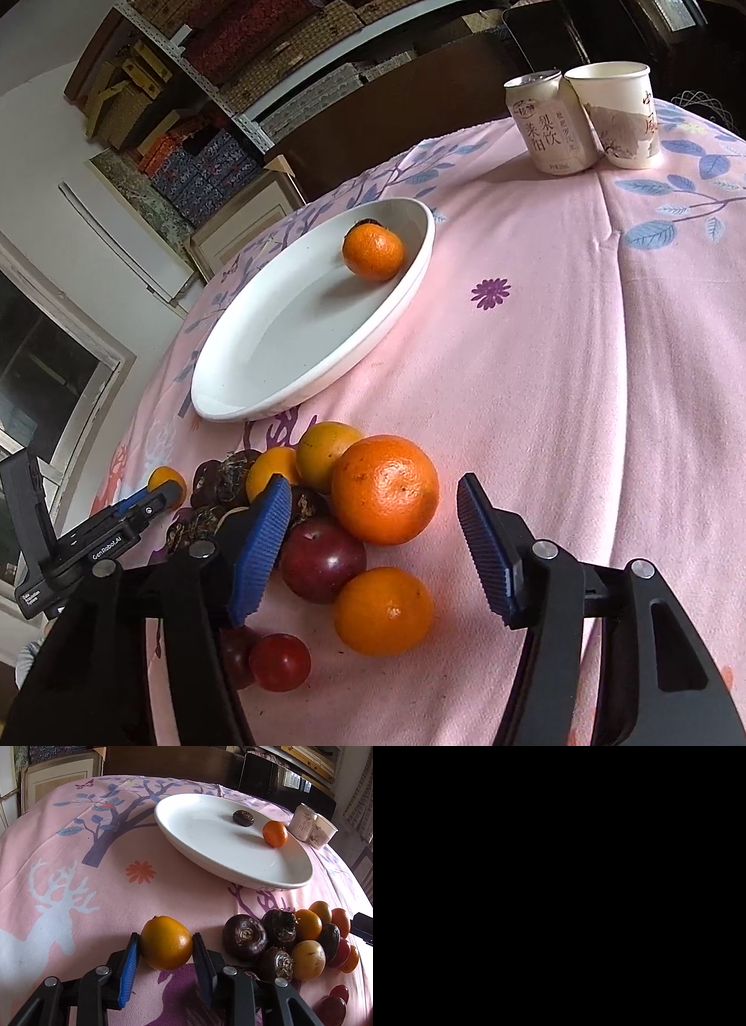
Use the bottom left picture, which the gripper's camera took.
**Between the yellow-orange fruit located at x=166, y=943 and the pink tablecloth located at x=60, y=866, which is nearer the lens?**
yellow-orange fruit

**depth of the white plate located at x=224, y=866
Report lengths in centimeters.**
14.9

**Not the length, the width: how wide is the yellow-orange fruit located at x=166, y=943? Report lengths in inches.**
1.4

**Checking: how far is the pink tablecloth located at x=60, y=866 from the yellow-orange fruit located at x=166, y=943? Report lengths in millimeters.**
155

